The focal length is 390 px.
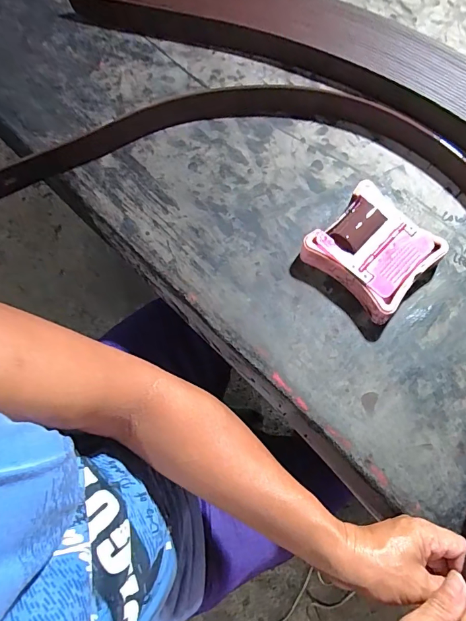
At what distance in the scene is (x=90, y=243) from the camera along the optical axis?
1.320 metres

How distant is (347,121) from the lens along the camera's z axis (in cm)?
46.3

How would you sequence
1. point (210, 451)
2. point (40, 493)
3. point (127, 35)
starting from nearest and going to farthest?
point (40, 493) → point (210, 451) → point (127, 35)

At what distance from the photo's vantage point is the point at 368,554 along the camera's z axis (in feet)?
0.939

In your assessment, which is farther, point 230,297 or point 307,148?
point 307,148

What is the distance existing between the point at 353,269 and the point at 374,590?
285mm

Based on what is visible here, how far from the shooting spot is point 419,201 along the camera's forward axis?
0.429 m

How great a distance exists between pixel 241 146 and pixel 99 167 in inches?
6.39

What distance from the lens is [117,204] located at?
467mm

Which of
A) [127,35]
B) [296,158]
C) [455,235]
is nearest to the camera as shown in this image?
[455,235]

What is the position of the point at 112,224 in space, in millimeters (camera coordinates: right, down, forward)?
(-126, -90, 460)

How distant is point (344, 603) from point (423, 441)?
0.871 m

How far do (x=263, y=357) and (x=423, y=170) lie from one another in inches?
11.37

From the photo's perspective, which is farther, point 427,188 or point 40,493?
point 427,188

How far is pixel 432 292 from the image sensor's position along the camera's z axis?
396mm

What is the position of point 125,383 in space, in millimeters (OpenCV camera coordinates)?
(-79, 58, 307)

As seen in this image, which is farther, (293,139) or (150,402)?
(293,139)

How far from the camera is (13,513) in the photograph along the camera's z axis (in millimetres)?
213

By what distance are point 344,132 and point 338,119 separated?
0.052 feet

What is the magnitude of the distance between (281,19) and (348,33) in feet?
0.267

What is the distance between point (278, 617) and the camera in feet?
3.111

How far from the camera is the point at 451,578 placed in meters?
0.266

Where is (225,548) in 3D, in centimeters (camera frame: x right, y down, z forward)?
(-0.6, 28.4, 43.9)
